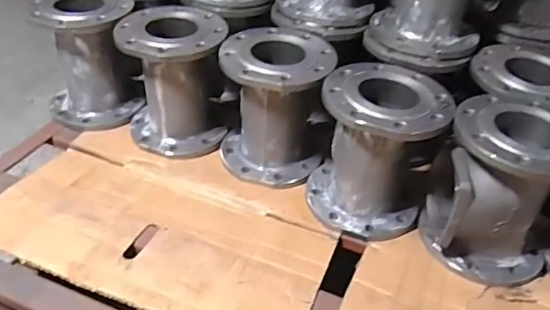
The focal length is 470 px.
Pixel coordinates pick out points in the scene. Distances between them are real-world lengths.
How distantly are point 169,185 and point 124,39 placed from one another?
28.1 centimetres

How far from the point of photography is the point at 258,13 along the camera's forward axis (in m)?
1.010

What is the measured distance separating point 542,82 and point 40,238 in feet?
3.084

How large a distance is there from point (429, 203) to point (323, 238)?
0.206 metres

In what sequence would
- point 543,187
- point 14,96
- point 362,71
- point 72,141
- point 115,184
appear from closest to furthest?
point 543,187, point 362,71, point 115,184, point 72,141, point 14,96

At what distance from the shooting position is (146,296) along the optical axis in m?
0.715

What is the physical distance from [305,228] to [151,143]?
37.7 centimetres

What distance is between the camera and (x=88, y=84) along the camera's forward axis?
1.002m

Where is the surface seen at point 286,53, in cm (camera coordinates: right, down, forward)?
(2.2, -18.7, 87.6)

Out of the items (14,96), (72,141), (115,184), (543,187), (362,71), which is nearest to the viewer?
(543,187)

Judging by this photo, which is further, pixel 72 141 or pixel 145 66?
pixel 72 141

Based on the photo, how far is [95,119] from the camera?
104.6cm

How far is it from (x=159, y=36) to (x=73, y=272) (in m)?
0.436

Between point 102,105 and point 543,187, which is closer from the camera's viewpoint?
point 543,187

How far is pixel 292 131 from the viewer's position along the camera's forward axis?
0.933m

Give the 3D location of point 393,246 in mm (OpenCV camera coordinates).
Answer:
(214, 165, 861)

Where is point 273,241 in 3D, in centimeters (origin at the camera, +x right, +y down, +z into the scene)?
(-0.3, 15.3, 84.3)

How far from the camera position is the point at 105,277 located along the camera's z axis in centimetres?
74.0

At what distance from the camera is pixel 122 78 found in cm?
104.6

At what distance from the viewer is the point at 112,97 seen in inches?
40.94

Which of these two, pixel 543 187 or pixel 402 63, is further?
pixel 402 63

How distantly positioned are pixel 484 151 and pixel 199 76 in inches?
21.50

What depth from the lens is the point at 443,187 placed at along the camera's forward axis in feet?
2.765
